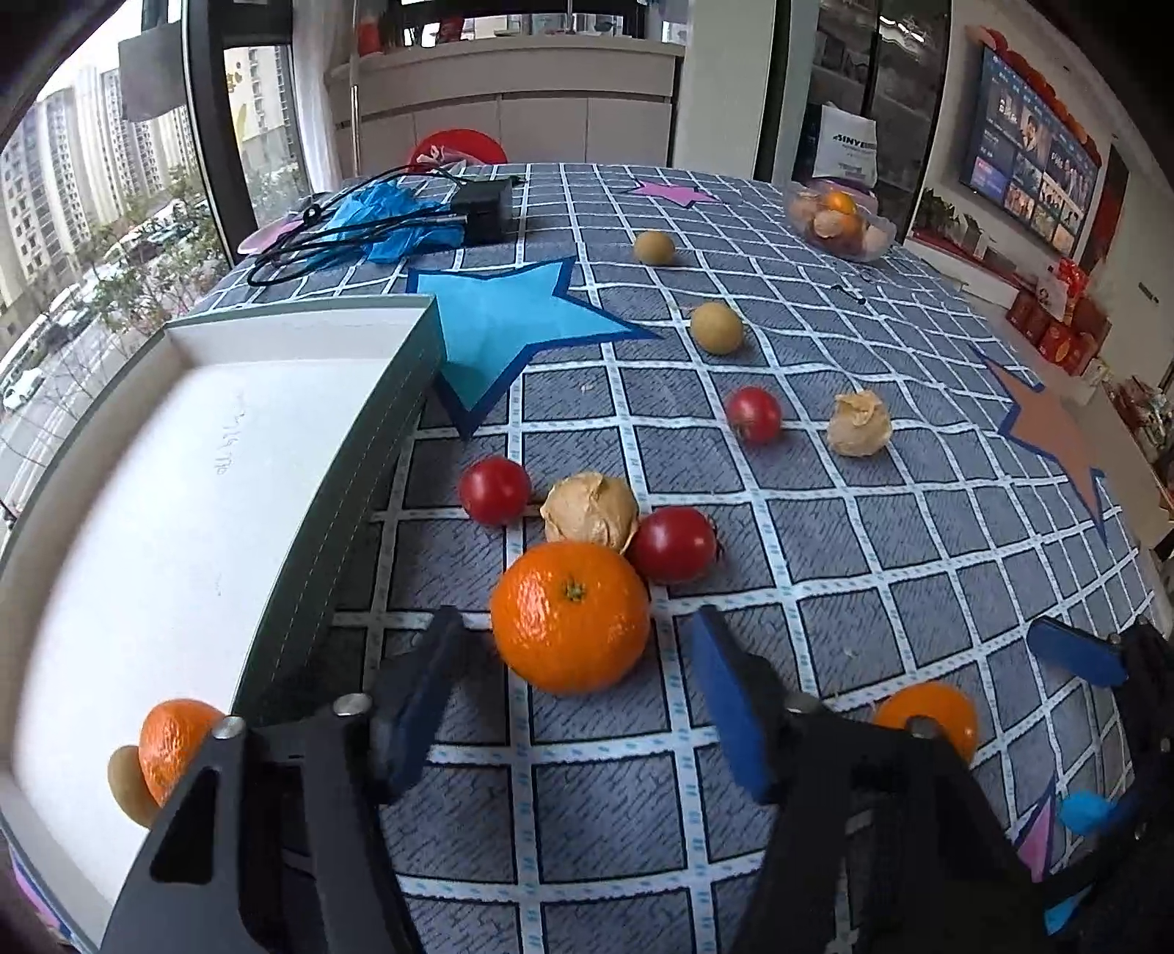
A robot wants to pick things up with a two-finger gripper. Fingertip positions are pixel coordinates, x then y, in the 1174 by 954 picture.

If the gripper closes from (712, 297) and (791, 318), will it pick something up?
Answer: No

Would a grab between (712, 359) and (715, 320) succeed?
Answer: Yes

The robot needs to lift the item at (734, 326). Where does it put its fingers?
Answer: [[671, 359], [754, 324]]

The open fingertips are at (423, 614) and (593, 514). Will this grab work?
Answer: No

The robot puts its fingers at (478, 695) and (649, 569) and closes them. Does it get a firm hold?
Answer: Yes

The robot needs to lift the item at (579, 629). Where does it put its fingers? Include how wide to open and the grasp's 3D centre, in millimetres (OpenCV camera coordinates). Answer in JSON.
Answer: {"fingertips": [[456, 627], [683, 636]], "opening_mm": 61, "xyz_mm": [-2, 35, 115]}

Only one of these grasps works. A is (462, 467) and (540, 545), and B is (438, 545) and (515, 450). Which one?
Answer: B

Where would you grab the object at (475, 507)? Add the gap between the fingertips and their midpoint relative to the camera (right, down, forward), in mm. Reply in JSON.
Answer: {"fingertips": [[441, 534], [553, 475]], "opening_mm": 42, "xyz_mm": [-25, 1, 145]}

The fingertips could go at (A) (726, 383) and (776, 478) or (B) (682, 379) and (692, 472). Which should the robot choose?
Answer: A

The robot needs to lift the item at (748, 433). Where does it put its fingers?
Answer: [[699, 404], [801, 450]]

